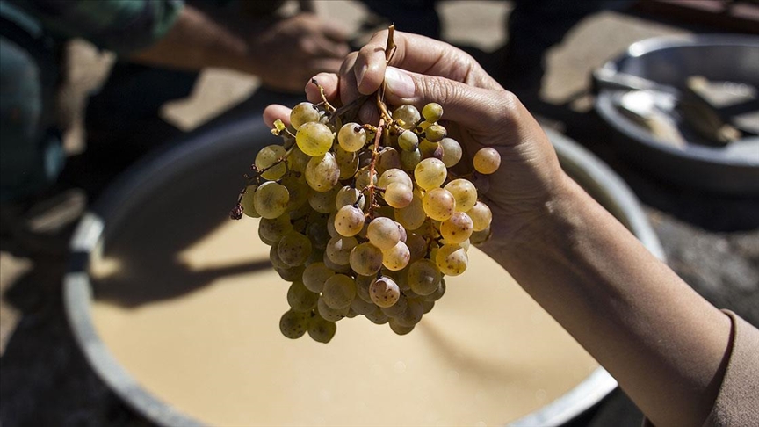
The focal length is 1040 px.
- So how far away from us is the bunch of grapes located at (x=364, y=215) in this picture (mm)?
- Approximately 518 mm
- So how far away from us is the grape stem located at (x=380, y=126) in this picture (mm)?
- Approximately 532 mm
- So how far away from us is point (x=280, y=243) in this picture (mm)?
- Approximately 541 mm
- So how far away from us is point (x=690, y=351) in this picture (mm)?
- Approximately 623 mm
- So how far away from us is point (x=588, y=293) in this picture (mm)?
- Approximately 647 mm
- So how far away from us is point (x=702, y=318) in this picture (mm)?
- Approximately 631 mm
